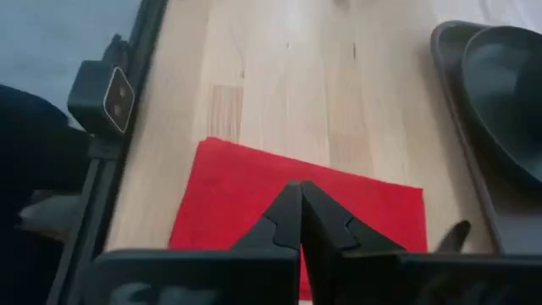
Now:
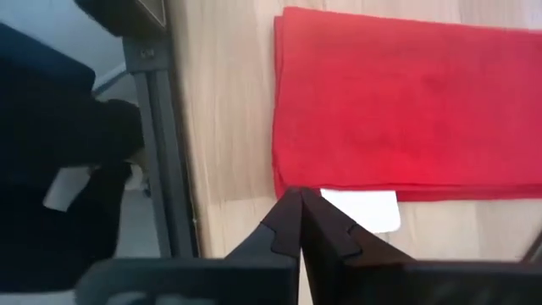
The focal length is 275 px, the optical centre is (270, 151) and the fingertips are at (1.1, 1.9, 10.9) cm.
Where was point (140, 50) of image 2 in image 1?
[102, 144]
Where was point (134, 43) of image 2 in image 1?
[100, 139]
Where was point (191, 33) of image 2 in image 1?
[143, 141]
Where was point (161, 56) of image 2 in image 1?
[115, 150]
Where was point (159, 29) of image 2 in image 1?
[119, 133]
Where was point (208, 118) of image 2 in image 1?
[134, 200]
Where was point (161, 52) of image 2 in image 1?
[116, 148]
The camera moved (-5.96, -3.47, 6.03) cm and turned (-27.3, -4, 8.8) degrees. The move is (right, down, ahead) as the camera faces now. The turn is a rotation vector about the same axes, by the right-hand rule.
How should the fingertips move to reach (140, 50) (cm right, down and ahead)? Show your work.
Same point in image 1: (102, 144)
Lens distortion: small
Without the rotation = (102, 144) rotated by (27.3, 4, -8.8) degrees = (101, 32)
Parallax in x = 101 - 140 = -39 px
Pixels from centre = 101 - 270 = -169 px
Depth = (focal length * move right - pixels from centre * move ahead) / parallax = (275 * (-5.96) - (-169) * 6.03) / (-39) = (-1639 - (-1019.07)) / (-39) = -619.93 / (-39) = 15.9 cm
Right of the camera = (x - centre x) * depth / focal length = (140 - 270) * 15.9 / 275 = -7.5 cm
Down from the camera = (y - centre y) * depth / focal length = (50 - 151) * 15.9 / 275 = -5.8 cm
From the fingertips = (right, down, depth) - fingertips = (-7.5, -5.8, 15.9) - (1.1, 1.9, 10.9) = (-8.6, -7.7, 5.0) cm
Is that point where the fingertips would close? no
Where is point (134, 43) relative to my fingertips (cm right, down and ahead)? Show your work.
Same point in image 1: (100, 139)
Lens distortion: small
Without the rotation = (100, 139) rotated by (27.3, 4, -8.8) degrees = (97, 27)
Parallax in x = 97 - 134 = -37 px
Pixels from centre = 97 - 270 = -173 px
Depth = (focal length * move right - pixels from centre * move ahead) / parallax = (275 * (-5.96) - (-173) * 6.03) / (-37) = (-1639 - (-1043.19)) / (-37) = -595.81 / (-37) = 16.1 cm
Right of the camera = (x - centre x) * depth / focal length = (134 - 270) * 16.1 / 275 = -8.0 cm
Down from the camera = (y - centre y) * depth / focal length = (43 - 151) * 16.1 / 275 = -6.3 cm
From the fingertips = (right, down, depth) - fingertips = (-8.0, -6.3, 16.1) - (1.1, 1.9, 10.9) = (-9.1, -8.2, 5.2) cm
Is that point where the fingertips would close? no
